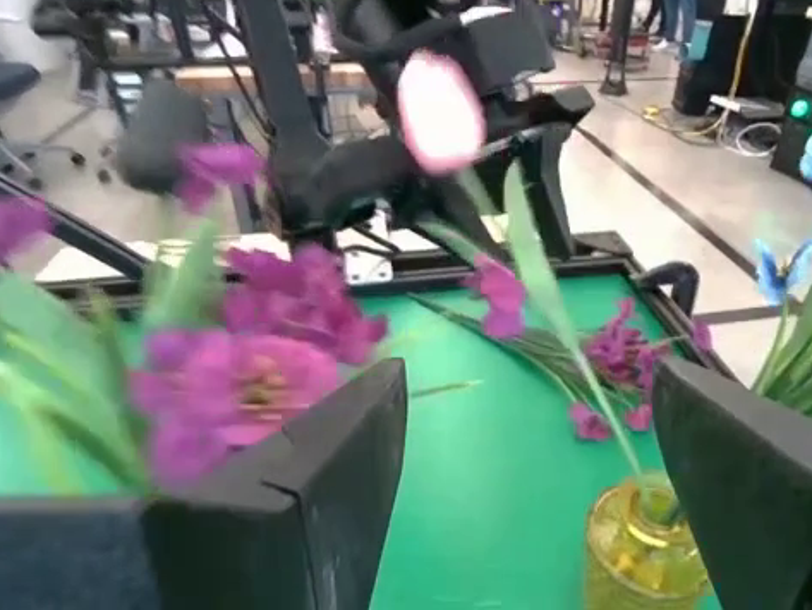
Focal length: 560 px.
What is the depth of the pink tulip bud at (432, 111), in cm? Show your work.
Actual span ~ 3.6 cm
Edges: (399, 119), (480, 101)
Span in pixels = sqrt((480 - 399)**2 + (119 - 101)**2) = 83 px
Depth = focal length * actual span / span in pixels = 560 * 3.6 / 83 = 24.3 cm
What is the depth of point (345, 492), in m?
0.071
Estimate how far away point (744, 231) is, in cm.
256.5
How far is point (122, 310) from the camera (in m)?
0.589
